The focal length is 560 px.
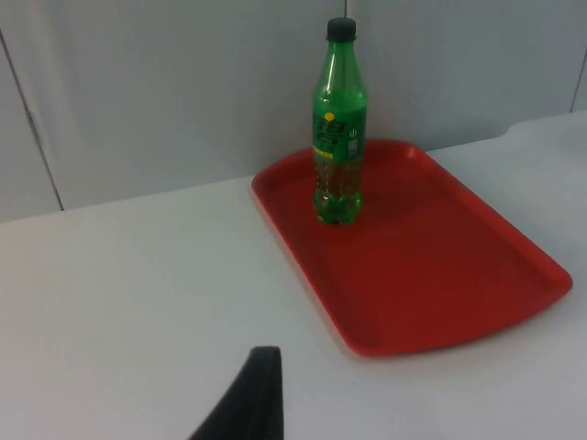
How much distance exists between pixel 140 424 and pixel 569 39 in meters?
0.756

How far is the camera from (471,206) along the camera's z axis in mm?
705

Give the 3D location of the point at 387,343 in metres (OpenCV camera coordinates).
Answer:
(0.085, 0.107, 0.533)

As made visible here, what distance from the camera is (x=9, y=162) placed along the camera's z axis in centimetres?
65.8

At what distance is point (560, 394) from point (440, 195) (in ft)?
1.023

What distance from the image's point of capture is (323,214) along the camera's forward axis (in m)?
0.680

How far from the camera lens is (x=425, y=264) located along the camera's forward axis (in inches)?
24.54

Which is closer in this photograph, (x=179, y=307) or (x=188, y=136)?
(x=179, y=307)

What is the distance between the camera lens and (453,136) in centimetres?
85.8

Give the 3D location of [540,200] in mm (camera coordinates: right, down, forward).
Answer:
(310, -39, 723)

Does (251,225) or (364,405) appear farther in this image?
(251,225)

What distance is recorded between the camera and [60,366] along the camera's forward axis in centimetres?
52.3

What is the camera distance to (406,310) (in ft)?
1.865

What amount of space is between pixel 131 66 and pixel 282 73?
0.582 ft

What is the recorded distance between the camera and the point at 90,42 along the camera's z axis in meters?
0.602

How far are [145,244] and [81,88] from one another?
0.616 ft

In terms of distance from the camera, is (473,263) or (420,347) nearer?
(420,347)

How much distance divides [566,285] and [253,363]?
555mm

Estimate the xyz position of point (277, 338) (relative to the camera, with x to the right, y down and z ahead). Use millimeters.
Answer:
(-19, 104, 543)

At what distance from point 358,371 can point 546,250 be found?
0.283m

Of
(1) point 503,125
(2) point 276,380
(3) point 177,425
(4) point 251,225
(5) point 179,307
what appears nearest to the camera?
(2) point 276,380

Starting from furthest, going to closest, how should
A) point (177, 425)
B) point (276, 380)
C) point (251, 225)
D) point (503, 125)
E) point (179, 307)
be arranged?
point (503, 125), point (251, 225), point (179, 307), point (177, 425), point (276, 380)

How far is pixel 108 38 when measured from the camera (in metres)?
0.604
